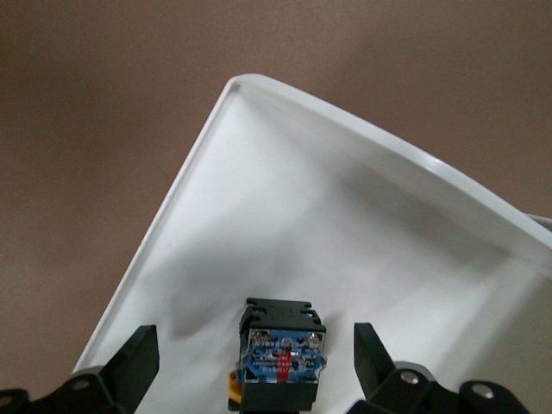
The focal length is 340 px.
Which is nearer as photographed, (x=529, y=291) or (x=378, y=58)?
(x=529, y=291)

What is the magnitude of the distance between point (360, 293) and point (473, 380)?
75 mm

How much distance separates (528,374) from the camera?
6.52 inches

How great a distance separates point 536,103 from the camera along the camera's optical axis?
32.1 cm

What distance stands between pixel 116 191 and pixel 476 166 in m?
0.338

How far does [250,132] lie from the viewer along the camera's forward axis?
14.7 centimetres

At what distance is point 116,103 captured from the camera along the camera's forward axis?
270 mm

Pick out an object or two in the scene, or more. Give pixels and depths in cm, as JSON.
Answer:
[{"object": "drawer floor", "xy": [302, 216], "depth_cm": 16.1}]

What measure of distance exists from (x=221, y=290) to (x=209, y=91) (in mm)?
183

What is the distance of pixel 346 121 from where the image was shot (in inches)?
4.26

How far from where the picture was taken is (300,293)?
16.8cm

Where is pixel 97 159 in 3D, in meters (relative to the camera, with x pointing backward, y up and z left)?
(-0.277, 0.040, 0.151)

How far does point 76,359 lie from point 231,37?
321 millimetres

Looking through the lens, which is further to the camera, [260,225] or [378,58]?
[378,58]

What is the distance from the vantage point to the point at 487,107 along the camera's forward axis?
315 millimetres

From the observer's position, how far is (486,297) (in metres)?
0.178

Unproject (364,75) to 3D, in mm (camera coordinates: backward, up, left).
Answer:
(-293, 117, -76)

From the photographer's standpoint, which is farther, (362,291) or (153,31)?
(153,31)
